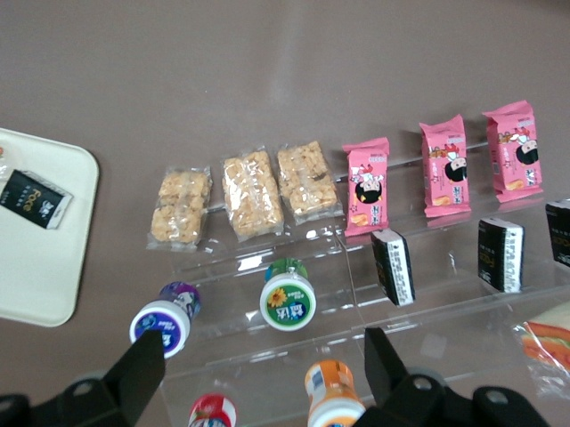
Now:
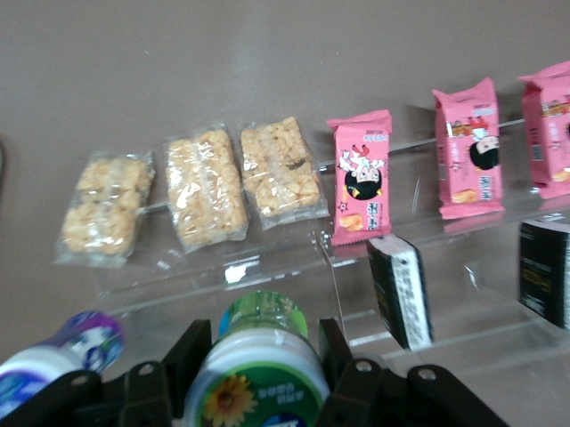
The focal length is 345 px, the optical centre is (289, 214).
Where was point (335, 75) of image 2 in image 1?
[347, 108]
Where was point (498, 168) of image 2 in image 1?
[466, 180]
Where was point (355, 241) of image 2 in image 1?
[362, 233]
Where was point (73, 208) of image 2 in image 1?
[158, 209]
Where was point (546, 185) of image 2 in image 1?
[502, 192]
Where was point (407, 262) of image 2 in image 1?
[397, 247]
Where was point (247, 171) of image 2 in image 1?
[282, 181]
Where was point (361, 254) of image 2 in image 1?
[366, 242]
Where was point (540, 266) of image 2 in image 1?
[488, 250]
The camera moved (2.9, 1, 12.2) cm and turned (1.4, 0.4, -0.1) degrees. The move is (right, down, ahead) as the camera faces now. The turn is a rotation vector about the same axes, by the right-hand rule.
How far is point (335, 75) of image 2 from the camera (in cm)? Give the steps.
In image 1: (347, 108)
Lens distortion: small
With the camera's turn undone = (347, 108) rotated by (-1.4, -0.4, 0.1) degrees = (344, 117)
Shift in y = 117 - 75 = 42 px
Pixels from centre = 117 - 214 = -97 px
Depth = (focal length × move down - pixels from centre × move ahead) / shift = (345 × 1 - (-97) × 12.2) / 42 = (345 - (-1183.4)) / 42 = 1528.4 / 42 = 36.4 cm
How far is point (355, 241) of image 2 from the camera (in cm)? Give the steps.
In image 1: (362, 233)
Lens distortion: small
With the camera's turn undone = (362, 233) rotated by (-1.4, -0.4, 0.1) degrees = (360, 242)
Shift in x = 360 - 355 = 5 px, too small to triangulate
Depth by eye ≈ 32.5 cm
